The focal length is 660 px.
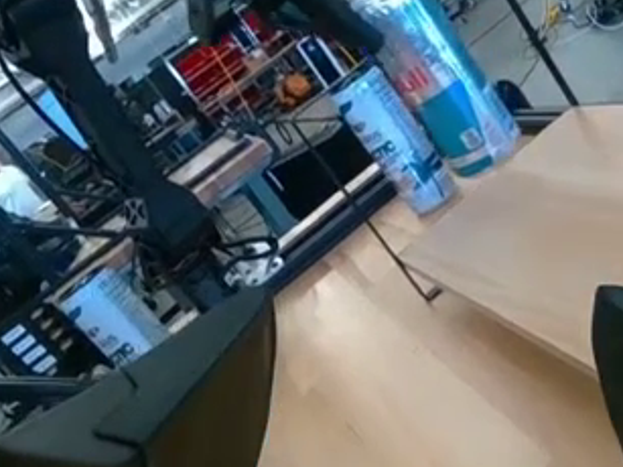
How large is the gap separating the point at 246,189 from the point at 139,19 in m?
2.180

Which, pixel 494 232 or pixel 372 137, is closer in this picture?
pixel 494 232

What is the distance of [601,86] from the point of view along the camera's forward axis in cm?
282.9

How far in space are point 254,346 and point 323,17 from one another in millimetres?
340

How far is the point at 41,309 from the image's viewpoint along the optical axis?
234.4 cm

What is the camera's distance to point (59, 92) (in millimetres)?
659

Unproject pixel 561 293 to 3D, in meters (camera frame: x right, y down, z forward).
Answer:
(0.130, 0.031, 0.333)

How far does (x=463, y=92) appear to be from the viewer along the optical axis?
1.337 ft

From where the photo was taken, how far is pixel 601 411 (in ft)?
1.028

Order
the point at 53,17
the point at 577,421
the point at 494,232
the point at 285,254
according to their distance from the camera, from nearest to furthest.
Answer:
the point at 577,421 → the point at 494,232 → the point at 53,17 → the point at 285,254

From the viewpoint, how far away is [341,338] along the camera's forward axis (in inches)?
22.39

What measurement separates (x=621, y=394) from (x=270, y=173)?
7.371ft

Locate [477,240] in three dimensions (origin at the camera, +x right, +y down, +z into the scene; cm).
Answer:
(11.5, 0.5, 44.5)

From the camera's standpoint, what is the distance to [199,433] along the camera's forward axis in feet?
0.228

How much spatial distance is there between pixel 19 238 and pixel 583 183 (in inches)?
92.85

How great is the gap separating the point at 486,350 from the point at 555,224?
0.092 meters

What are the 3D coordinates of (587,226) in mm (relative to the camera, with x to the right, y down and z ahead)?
(160, -4, 367)

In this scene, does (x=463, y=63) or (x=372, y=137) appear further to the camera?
(x=372, y=137)

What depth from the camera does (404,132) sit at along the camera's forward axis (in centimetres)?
64.1

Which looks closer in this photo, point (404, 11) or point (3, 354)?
point (404, 11)

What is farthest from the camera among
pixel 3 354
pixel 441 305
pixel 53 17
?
pixel 3 354

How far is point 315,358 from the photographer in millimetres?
572

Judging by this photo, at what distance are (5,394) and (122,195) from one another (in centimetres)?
24.5
